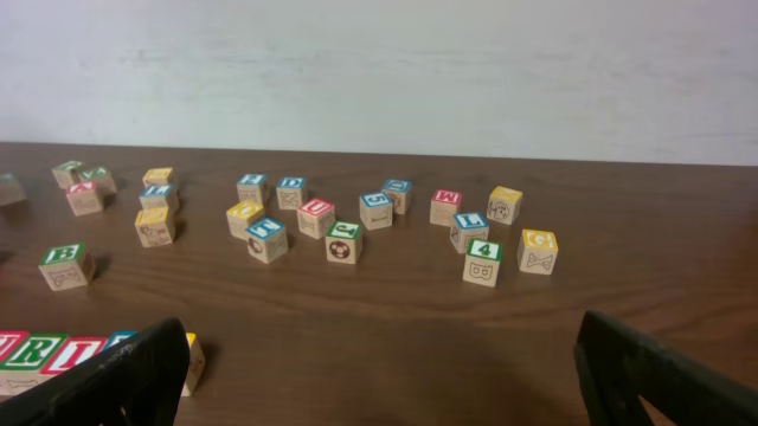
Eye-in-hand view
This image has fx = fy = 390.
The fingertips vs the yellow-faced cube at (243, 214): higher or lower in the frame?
lower

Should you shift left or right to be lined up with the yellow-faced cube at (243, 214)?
left

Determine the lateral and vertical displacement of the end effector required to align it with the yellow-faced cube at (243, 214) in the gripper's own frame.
left: 142mm, down: 102mm

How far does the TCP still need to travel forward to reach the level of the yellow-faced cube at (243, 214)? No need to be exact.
297mm

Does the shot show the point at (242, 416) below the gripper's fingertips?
yes

